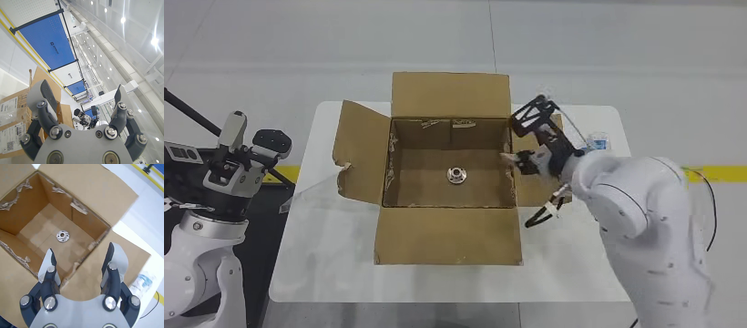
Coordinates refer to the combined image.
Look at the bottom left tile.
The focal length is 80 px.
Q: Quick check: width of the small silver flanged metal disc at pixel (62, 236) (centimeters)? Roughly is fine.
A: 6 centimeters
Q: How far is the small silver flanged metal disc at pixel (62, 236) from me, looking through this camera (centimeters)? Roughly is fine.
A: 37 centimeters
